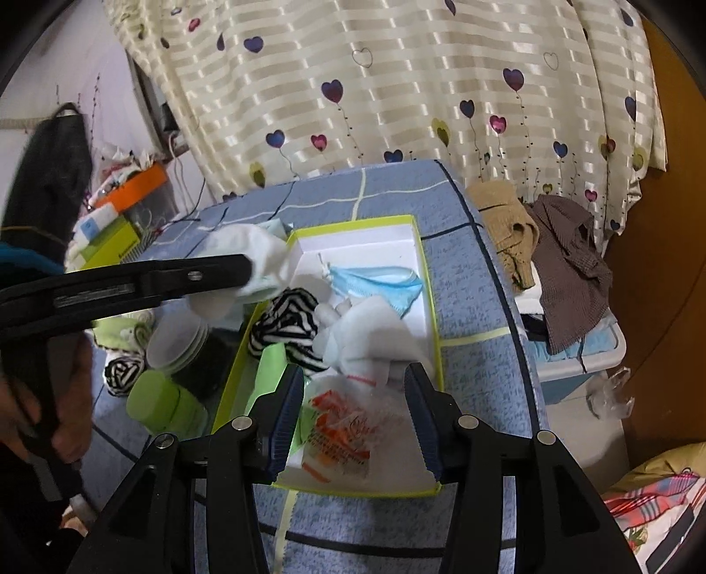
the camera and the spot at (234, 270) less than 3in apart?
No.
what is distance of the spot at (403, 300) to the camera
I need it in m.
0.225
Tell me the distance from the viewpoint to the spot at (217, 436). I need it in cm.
6.8
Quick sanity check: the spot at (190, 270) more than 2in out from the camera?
Yes.
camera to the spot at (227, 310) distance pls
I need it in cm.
15.3
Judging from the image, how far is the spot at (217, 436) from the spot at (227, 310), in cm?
9.9
